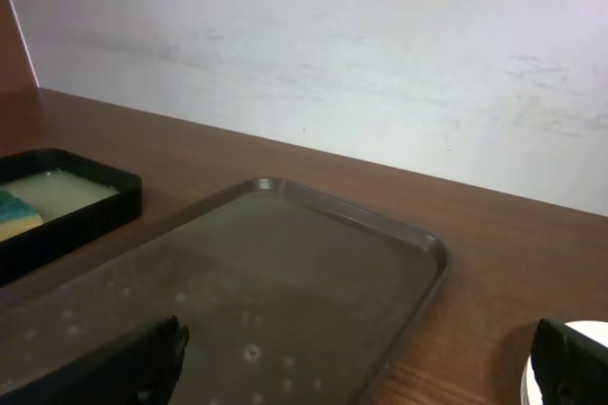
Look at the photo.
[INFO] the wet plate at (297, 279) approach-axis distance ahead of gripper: 9 inches.
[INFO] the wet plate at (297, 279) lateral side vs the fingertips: Left.
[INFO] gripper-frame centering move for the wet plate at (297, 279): 2 inches to the left, 6 inches down.
